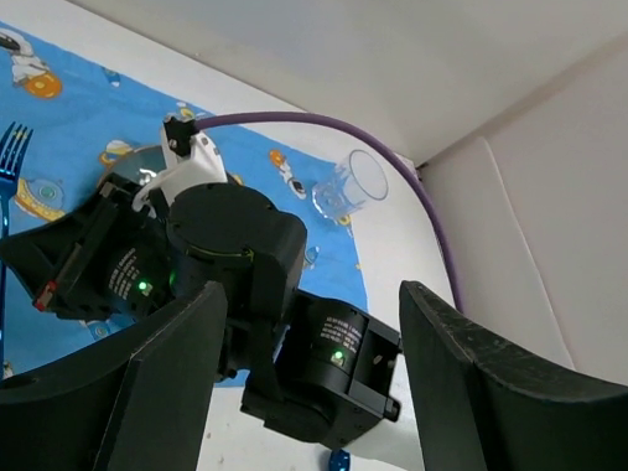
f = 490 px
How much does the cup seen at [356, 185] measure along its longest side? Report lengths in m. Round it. 0.11
